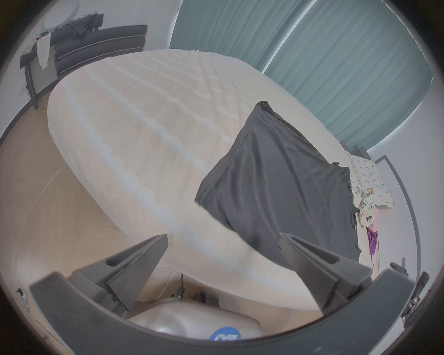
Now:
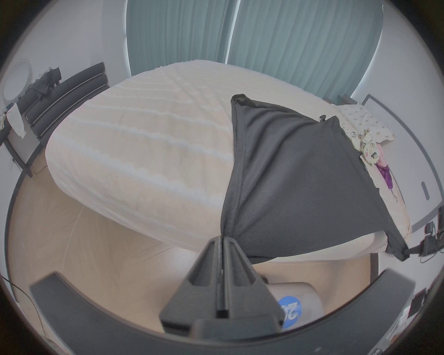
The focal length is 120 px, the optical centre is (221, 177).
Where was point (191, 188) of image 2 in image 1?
[160, 204]
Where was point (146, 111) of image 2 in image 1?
[156, 91]
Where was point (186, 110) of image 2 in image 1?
[199, 105]
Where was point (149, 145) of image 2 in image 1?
[138, 132]
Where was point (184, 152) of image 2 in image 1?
[171, 155]
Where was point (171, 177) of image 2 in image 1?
[143, 181]
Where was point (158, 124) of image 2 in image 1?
[159, 110]
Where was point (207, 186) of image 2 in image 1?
[179, 209]
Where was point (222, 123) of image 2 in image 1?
[231, 134]
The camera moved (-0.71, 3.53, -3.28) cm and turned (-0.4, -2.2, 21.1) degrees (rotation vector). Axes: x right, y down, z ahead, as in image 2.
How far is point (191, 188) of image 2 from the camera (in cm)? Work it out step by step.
In image 1: (160, 204)
Lens distortion: too large to triangulate
Depth by eye ≈ 15.6 cm
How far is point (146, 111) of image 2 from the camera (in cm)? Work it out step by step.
In image 1: (156, 91)
Lens distortion: too large to triangulate
Depth by eye ≈ 23.9 cm
